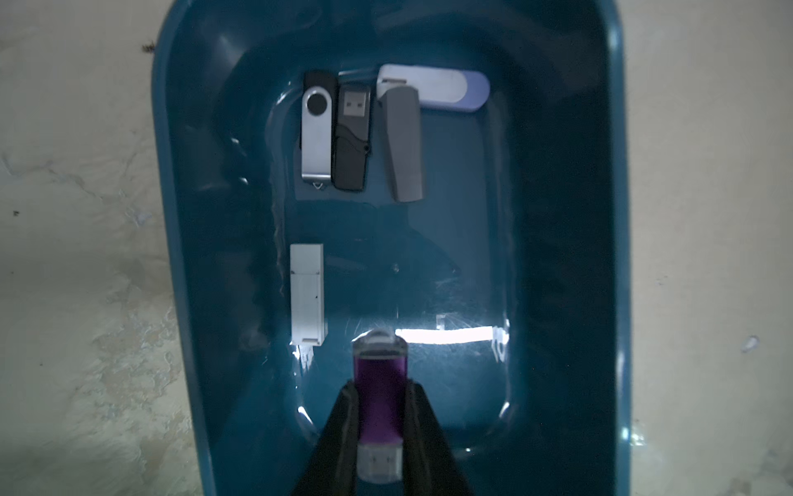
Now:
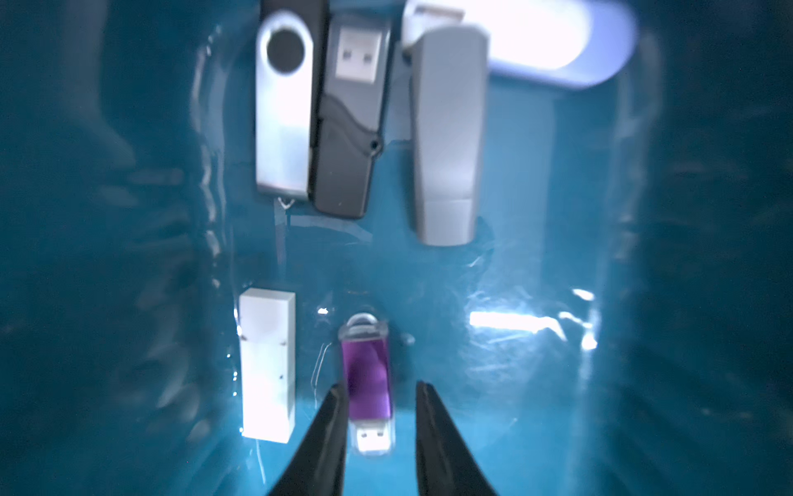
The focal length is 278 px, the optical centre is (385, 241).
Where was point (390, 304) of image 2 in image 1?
[382, 245]
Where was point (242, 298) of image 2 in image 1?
[291, 246]
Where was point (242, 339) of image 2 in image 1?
[291, 273]
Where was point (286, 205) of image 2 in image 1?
[318, 187]
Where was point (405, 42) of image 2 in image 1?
[378, 96]
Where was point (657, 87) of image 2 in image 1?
[507, 108]
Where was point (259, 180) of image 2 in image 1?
[303, 173]
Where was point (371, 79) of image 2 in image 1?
[362, 115]
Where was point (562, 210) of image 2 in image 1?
[474, 177]
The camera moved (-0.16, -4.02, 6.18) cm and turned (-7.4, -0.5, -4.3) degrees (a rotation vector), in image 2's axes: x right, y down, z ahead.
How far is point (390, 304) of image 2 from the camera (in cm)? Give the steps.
Same point in image 1: (382, 245)
Lens distortion: small
With the camera's turn undone = (382, 245) rotated by (7.4, 0.5, 4.3) degrees = (385, 209)
Disparity in y = 209 − 304 = -95 px
Pixels from centre = 209 − 241 = -32 px
Depth = (focal length × move down − pixels from centre × move ahead) ÷ disparity = (278 × (-4.02) − (-32) × 6.18) ÷ (-95) = (-1117.56 − (-197.76)) ÷ (-95) = -919.8 ÷ (-95) = 9.7 cm
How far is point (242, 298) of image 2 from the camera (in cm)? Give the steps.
Same point in image 1: (291, 246)
Lens distortion: small
With the camera's turn undone = (291, 246) rotated by (7.4, 0.5, 4.3) degrees = (294, 203)
Disparity in y = 203 − 298 = -95 px
Pixels from centre = 203 − 241 = -38 px
Depth = (focal length × move down − pixels from centre × move ahead) ÷ disparity = (278 × (-4.02) − (-38) × 6.18) ÷ (-95) = (-1117.56 − (-234.84)) ÷ (-95) = -882.72 ÷ (-95) = 9.3 cm
